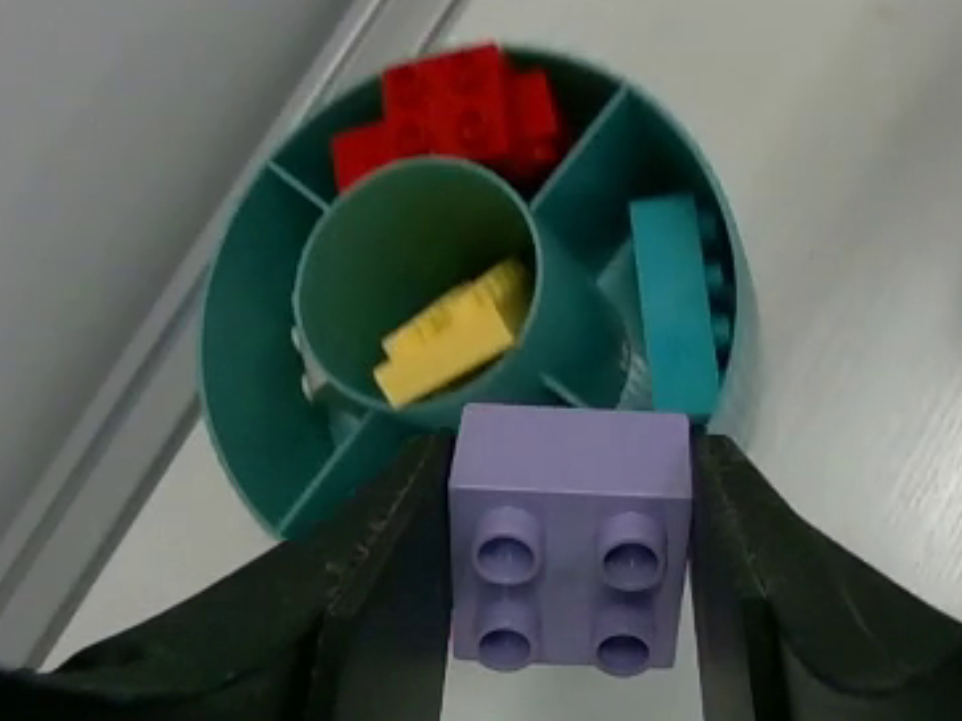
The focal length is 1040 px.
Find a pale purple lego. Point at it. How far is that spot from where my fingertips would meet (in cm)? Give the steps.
Where the fingertips would meet: at (572, 459), depth ~ 14.9 cm
Pale purple lego: at (571, 499), depth ~ 13.2 cm
Ahead = object depth - fingertip depth = 13.2 - 14.9 = -1.7 cm
Right of the fingertips ~ 0.1 cm
Down from the fingertips ~ 0.3 cm
Distance = sqrt(ahead**2 + right**2 + down**2) = sqrt((-1.7)**2 + 0.1**2 + 0.3**2) = 1.7 cm
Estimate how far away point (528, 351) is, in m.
0.24
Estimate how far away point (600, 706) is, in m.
0.33
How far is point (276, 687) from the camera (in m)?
0.07
